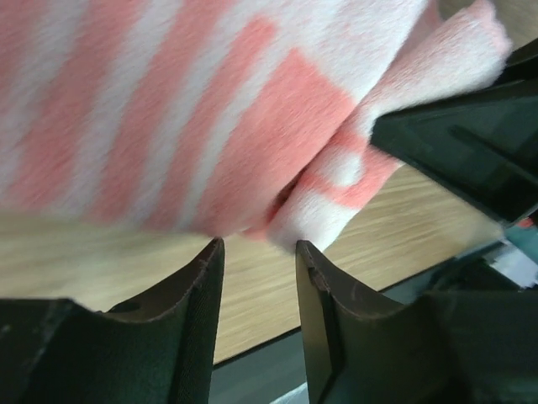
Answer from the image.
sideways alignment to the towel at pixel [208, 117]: Left: 1.8 centimeters
